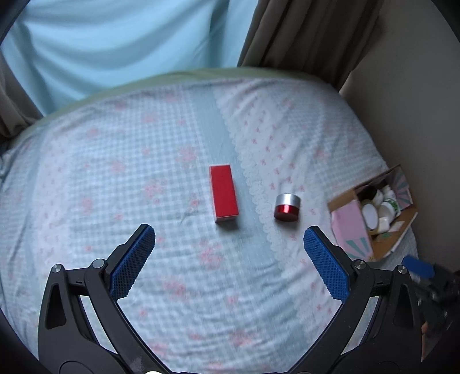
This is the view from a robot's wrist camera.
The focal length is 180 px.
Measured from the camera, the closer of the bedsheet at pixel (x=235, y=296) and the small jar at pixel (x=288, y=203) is the bedsheet.
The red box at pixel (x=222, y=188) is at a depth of 326 mm.
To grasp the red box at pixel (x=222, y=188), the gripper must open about 42 mm.
